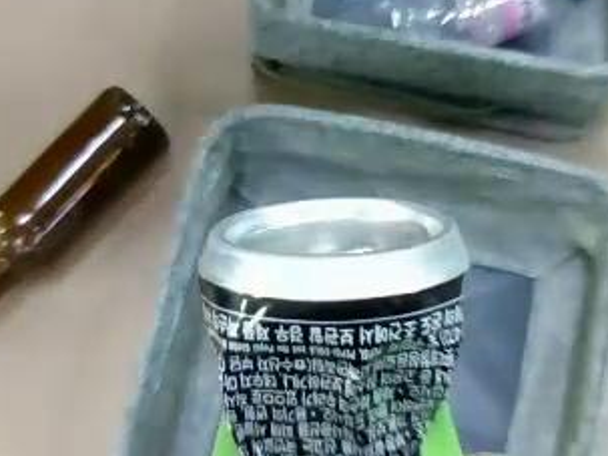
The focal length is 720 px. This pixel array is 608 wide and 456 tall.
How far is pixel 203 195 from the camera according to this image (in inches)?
14.22

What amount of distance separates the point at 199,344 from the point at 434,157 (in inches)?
6.52

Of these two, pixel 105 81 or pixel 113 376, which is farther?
pixel 105 81

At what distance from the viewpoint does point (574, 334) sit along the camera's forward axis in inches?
15.58

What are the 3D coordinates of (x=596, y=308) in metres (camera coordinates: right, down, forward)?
(0.154, 0.041, 0.357)

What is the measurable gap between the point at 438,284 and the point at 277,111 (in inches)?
10.26

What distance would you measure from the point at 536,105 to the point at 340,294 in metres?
0.330

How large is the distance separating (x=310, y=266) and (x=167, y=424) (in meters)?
0.281

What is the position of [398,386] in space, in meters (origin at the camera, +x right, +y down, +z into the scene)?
(0.015, 0.026, 0.115)

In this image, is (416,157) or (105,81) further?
(105,81)

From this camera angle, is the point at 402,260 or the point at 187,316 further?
the point at 187,316

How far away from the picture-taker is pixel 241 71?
0.467 metres

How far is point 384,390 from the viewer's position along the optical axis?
0.114 m

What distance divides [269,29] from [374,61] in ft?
0.201

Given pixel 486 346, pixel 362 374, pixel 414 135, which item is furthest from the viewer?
pixel 486 346

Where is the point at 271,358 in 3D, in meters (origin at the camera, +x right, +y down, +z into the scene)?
(-0.005, 0.021, 0.114)

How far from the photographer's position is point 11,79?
47.5 cm

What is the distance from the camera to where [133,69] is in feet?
1.547

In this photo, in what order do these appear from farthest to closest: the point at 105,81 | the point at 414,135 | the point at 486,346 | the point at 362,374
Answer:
the point at 105,81
the point at 486,346
the point at 414,135
the point at 362,374

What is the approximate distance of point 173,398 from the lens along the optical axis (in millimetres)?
368

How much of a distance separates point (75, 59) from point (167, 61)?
67mm

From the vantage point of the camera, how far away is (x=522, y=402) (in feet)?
1.297

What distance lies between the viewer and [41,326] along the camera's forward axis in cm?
42.4
